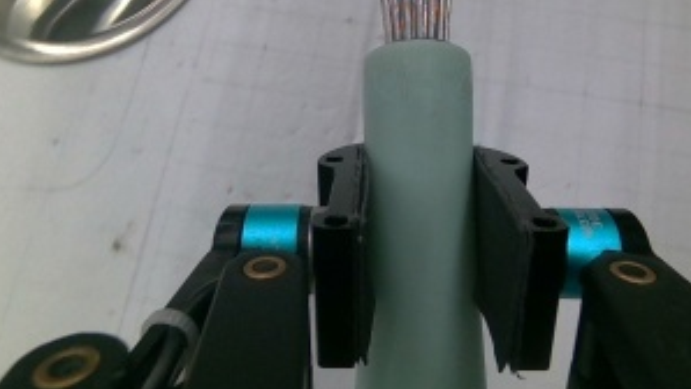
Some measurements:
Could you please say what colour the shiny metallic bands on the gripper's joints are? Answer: The shiny bands are bright turquoise blue.
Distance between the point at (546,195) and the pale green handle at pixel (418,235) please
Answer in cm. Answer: The vector from the point at (546,195) to the pale green handle at pixel (418,235) has a length of 13.2 cm.
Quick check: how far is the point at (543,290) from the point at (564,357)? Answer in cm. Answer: Measured in 3D, the distance from the point at (543,290) to the point at (564,357) is 13.6 cm.
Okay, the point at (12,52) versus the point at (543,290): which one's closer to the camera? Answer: In the comparison between the point at (12,52) and the point at (543,290), the closer to the camera is the point at (543,290).
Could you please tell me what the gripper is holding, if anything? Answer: A pale green handle
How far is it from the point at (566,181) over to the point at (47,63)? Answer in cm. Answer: The direct distance between the point at (566,181) and the point at (47,63) works out to 24.1 cm.
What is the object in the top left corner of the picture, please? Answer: It is a shiny, rounded metal object with a rim, which looks like a bowl or dish.
